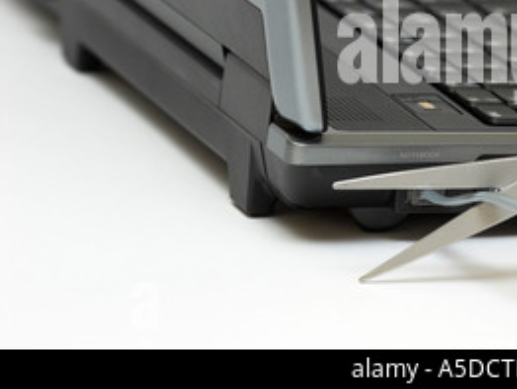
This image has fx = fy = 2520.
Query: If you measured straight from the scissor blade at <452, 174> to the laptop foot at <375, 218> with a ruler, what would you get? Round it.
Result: about 2 inches
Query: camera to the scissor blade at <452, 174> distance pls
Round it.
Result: about 28 inches
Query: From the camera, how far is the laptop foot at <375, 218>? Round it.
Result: about 29 inches
